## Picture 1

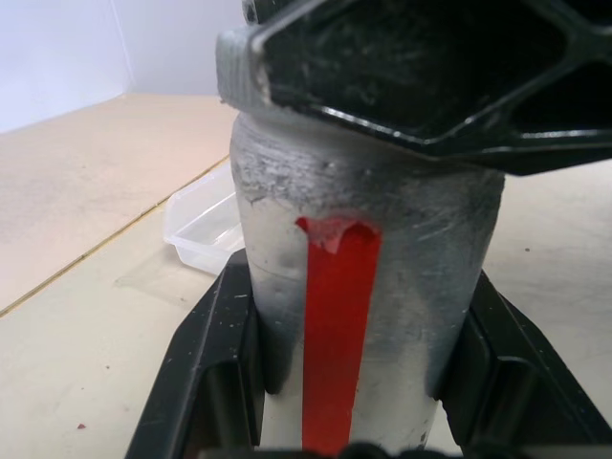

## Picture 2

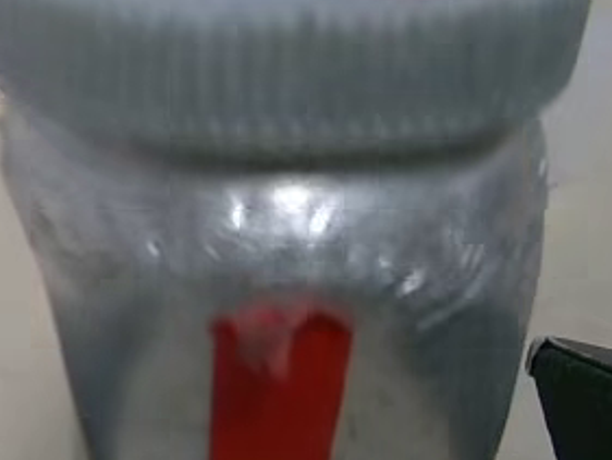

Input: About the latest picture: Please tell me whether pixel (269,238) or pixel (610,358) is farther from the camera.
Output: Pixel (610,358).
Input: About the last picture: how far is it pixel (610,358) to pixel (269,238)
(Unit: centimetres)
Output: 5.3cm.
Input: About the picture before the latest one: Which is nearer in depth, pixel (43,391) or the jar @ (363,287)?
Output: The jar @ (363,287).
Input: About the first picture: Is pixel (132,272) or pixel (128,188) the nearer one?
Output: Pixel (132,272).
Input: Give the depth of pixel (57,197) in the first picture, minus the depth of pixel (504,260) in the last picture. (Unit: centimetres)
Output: 29.4cm.
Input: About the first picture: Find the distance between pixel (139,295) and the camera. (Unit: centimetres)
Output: 22.8cm.
